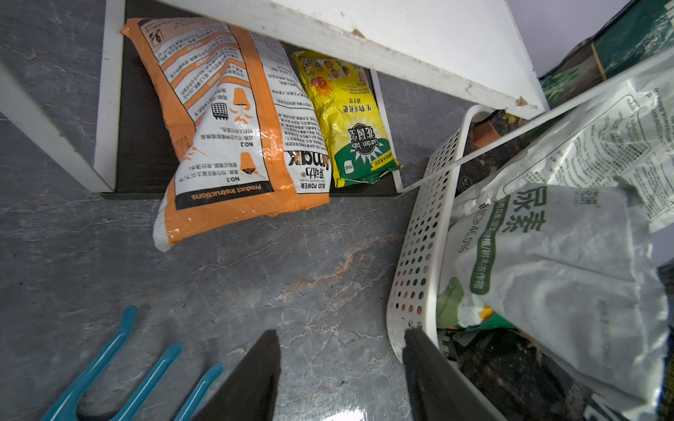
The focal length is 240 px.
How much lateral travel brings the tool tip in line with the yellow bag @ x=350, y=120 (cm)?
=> About 1.2 cm to the right, I think.
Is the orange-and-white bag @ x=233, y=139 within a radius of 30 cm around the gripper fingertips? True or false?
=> true
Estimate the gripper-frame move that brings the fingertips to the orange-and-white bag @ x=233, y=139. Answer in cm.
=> The gripper should go 7.2 cm to the left, 5.5 cm up and 10.1 cm forward.
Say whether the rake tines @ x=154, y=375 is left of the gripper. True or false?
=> true
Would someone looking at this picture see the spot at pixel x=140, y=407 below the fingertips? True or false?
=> True.
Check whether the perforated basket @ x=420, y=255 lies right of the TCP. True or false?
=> true
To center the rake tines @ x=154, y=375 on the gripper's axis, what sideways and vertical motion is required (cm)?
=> The alignment correction needed for the rake tines @ x=154, y=375 in the end effector's frame is 12.5 cm to the left and 7.9 cm down.
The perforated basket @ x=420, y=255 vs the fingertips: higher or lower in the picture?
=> The perforated basket @ x=420, y=255 is higher in the picture.
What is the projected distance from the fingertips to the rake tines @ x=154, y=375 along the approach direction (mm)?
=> About 33 mm, forward only.
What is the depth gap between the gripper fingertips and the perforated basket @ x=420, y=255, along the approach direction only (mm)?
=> 130 mm forward.
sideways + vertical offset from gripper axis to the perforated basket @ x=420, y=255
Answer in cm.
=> In the tool frame, pointing the fingers straight at the perforated basket @ x=420, y=255 calls for a shift of 8.1 cm to the right and 5.9 cm down.
